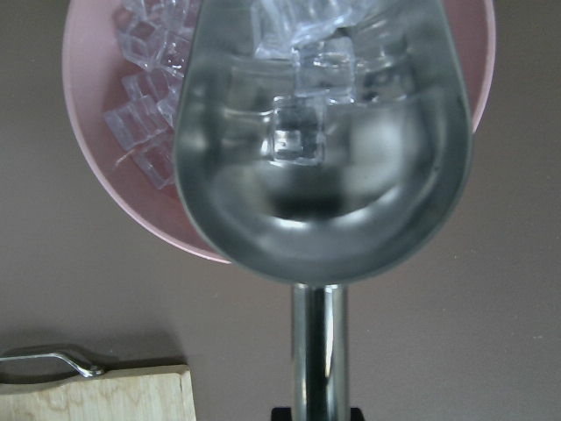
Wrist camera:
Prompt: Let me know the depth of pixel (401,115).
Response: That's 14.1cm.

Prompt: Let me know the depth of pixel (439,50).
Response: That's 14.1cm.

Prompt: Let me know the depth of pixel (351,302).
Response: That's 27.2cm.

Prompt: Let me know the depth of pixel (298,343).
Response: That's 11.6cm.

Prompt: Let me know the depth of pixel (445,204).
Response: That's 12.1cm.

